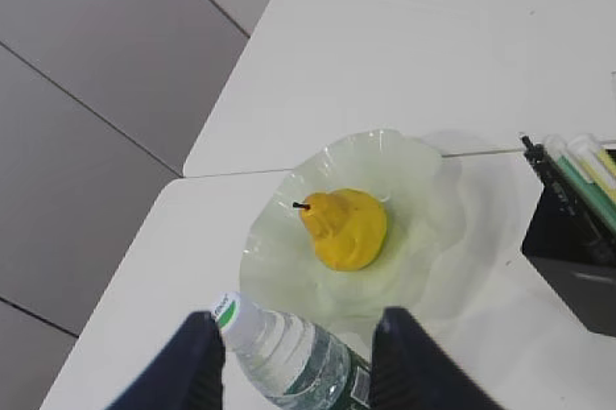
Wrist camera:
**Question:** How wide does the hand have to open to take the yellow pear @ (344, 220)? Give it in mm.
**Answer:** around 70mm

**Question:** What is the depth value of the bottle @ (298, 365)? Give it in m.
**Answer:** around 0.405m

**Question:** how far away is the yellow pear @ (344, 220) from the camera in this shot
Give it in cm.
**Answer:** around 55.6cm

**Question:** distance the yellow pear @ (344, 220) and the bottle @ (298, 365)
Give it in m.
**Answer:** around 0.178m

